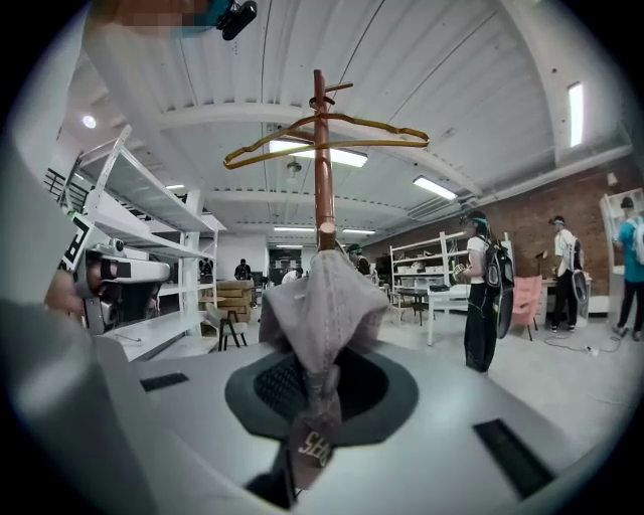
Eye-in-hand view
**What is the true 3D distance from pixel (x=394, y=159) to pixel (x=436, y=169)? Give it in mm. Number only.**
717

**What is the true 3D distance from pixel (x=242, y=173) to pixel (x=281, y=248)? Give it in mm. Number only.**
3287

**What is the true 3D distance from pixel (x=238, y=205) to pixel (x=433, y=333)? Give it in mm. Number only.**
4972

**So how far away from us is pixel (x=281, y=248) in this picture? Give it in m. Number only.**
5.376

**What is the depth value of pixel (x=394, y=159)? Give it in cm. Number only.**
212.5

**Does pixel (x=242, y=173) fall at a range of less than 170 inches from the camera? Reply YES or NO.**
YES.

